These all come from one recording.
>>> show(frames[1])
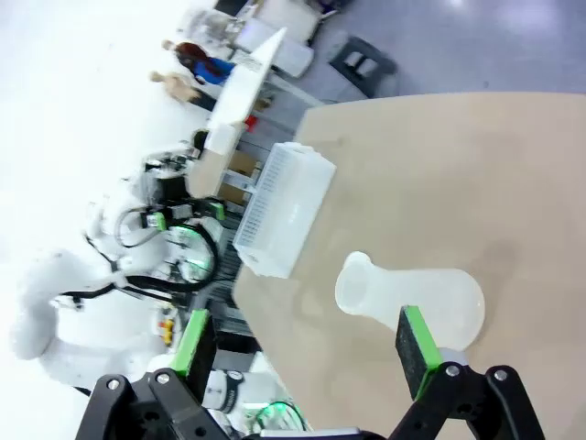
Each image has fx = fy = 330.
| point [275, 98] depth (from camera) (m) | 4.27 |
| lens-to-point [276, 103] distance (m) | 4.14 |
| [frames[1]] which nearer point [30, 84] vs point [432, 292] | point [432, 292] |
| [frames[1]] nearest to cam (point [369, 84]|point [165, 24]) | point [369, 84] |
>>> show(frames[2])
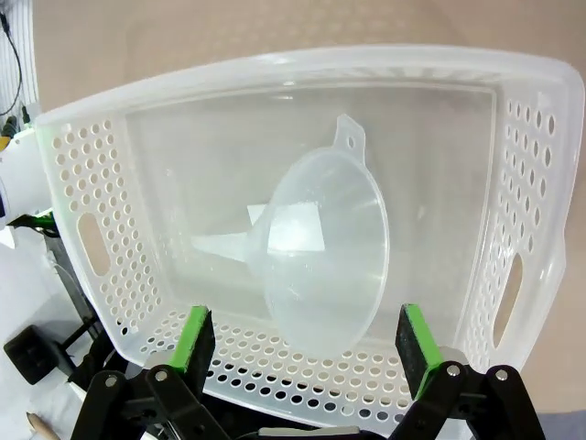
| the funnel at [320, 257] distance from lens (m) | 0.23 |
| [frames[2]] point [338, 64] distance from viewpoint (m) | 0.10 |
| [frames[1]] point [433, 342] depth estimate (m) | 0.11 |
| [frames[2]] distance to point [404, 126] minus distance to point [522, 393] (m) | 0.10 |
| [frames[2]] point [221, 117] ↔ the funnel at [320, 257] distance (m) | 0.12 |
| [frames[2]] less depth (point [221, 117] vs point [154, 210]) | point [221, 117] |
